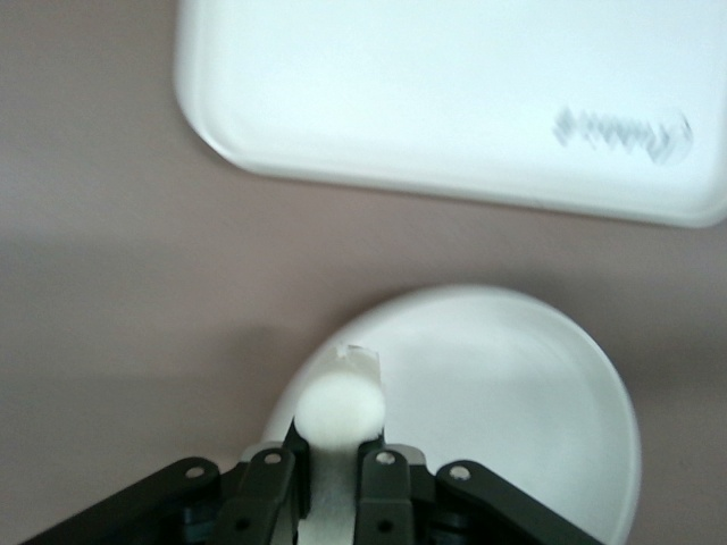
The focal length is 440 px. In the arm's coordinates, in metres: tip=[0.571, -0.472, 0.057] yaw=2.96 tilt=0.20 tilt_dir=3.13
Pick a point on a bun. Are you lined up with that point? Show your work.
Bun: pixel (340, 409)
Going straight down, the gripper lands at: (339, 443)
Offset right in the image: about -0.004 m
Offset up in the image: about 0.028 m
Image right, in the arm's axes = (cos(yaw), sin(yaw)) = (cos(2.96), sin(2.96)) = (-0.984, 0.181)
Image up, in the arm's axes = (-sin(yaw), cos(yaw)) = (-0.181, -0.984)
Move = offset right * image right + offset up * image up = -0.004 * (-0.984, 0.181) + 0.028 * (-0.181, -0.984) = (-0.001, -0.028) m
Target = tip + move = (0.571, -0.472) + (-0.001, -0.028) = (0.570, -0.500) m
Distance to move = sqrt((-0.001)^2 + (-0.028)^2) = 0.028 m
Lined up (within 0.02 m)? 0.028 >= 0.02, so no
